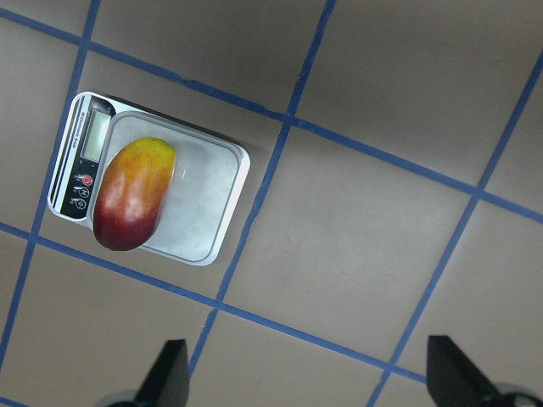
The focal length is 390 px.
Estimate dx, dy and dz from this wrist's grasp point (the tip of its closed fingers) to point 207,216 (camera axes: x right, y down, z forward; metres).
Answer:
(-0.085, -0.045, 0.273)

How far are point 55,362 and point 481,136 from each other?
0.596m

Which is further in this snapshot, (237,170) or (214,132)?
(214,132)

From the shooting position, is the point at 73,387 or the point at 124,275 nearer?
the point at 124,275

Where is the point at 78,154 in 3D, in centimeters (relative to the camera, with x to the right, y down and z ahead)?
(-21.8, -5.6, 43.9)

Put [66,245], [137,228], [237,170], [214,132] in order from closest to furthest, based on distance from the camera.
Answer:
[137,228], [237,170], [214,132], [66,245]

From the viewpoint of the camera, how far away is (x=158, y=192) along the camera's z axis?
15.37 inches

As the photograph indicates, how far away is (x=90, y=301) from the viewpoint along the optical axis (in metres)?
0.494

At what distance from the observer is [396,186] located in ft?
1.504

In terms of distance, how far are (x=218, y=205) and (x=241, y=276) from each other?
0.105m

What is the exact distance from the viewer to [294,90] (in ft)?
1.446

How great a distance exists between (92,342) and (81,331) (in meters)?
0.020

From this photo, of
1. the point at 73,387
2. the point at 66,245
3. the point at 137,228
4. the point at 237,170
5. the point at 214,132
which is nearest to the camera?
the point at 137,228

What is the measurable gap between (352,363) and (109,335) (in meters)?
0.313

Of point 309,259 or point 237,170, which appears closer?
point 237,170

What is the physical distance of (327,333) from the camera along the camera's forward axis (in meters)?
0.496

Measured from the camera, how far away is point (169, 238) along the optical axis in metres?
0.439

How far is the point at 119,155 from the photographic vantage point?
0.381 metres

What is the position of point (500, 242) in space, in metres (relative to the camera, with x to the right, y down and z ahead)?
(0.270, 0.044, 0.468)

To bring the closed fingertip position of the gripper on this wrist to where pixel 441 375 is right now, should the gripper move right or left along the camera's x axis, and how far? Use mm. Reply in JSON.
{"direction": "right", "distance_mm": 44}

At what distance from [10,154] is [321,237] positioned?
380mm

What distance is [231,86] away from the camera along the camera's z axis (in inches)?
17.37

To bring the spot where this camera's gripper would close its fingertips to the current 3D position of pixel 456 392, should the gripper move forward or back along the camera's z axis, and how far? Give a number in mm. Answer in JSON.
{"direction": "back", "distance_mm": 40}

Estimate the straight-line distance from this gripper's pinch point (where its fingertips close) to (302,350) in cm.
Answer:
36.5

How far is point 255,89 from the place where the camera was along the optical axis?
441 mm

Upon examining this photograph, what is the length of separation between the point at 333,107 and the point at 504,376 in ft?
1.333

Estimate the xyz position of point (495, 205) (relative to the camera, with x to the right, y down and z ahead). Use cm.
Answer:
(26.0, 0.1, 46.0)
